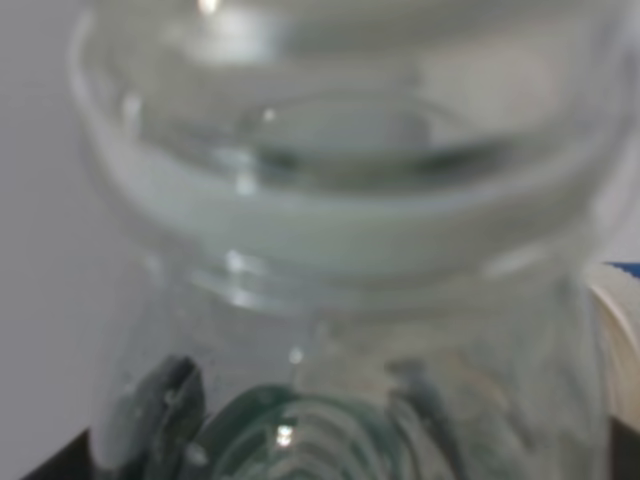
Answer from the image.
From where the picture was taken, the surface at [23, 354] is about 0.270 m away.
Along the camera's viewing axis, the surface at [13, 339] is 0.270 m out.
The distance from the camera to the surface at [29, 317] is 0.274 m.
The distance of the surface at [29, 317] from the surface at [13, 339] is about 0.011 m.
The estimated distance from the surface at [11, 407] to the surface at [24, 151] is 0.119 m.
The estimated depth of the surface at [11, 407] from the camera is 0.264 m.
